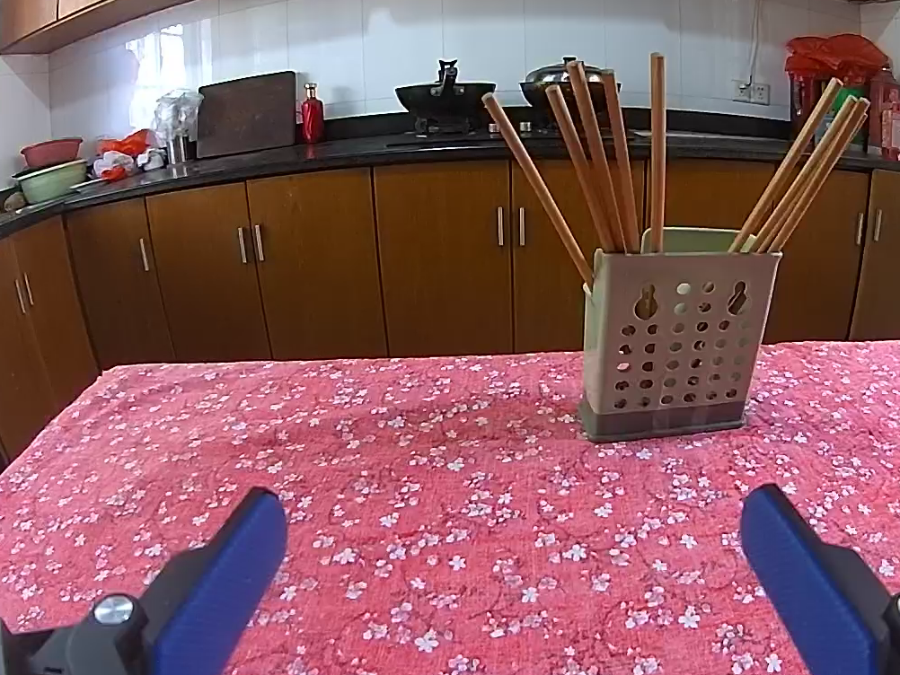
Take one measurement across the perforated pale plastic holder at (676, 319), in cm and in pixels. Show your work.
Real size ≈ 15.2 cm
Edges: (673, 434), (686, 228)
Size in the image = sqrt((686 - 673)^2 + (434 - 228)^2) = 206 px
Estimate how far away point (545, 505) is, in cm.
32.4
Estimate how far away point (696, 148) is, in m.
1.420
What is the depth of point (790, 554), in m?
0.088
